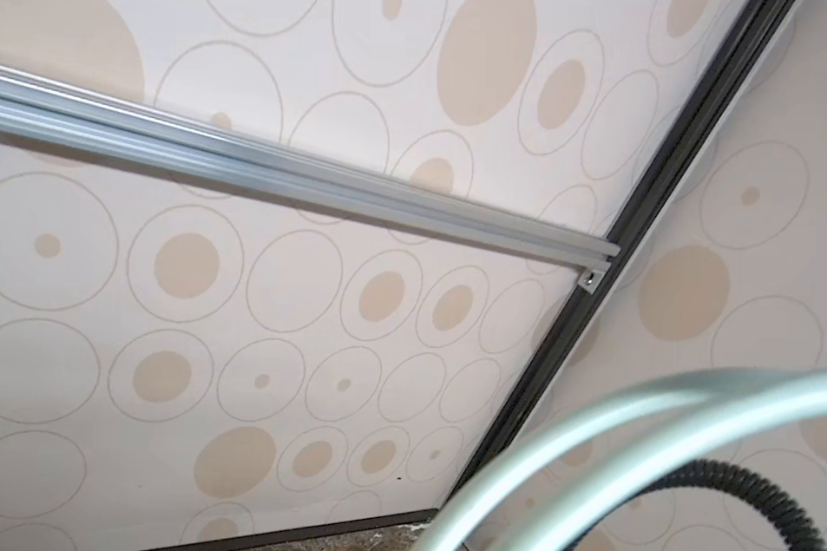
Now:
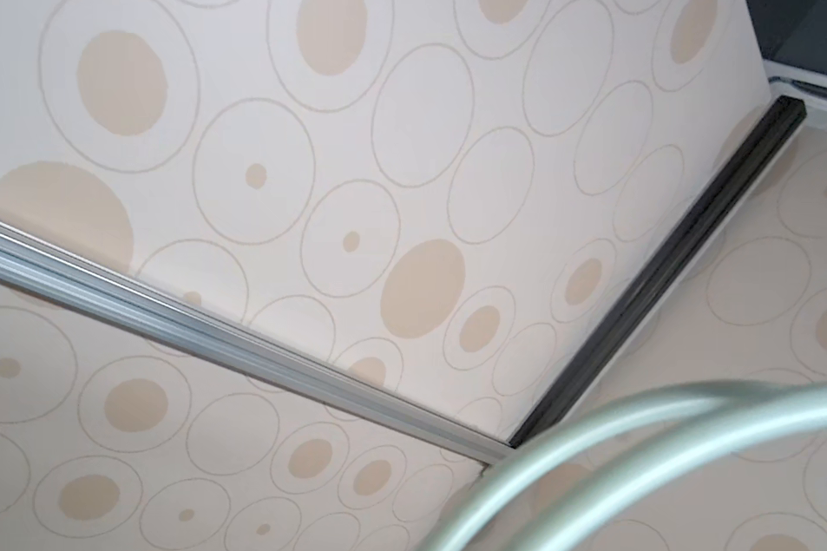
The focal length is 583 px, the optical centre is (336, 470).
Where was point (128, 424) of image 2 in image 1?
[184, 289]
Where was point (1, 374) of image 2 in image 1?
[42, 254]
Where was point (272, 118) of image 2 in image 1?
out of view
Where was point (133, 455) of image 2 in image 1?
[195, 324]
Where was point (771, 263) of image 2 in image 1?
out of view
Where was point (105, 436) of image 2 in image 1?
[163, 306]
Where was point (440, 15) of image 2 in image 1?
out of view
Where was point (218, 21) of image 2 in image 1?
out of view
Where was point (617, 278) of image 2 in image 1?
out of view
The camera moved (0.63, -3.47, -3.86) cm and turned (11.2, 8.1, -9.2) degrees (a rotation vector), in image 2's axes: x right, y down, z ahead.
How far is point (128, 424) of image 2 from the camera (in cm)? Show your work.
Match in image 1: (184, 289)
Lens distortion: small, but non-square pixels can throw off triangulation
Depth by eye ≈ 56.2 cm
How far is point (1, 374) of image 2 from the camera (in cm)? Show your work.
Match in image 1: (42, 254)
Lens distortion: small, but non-square pixels can throw off triangulation
Depth by eye ≈ 47.8 cm
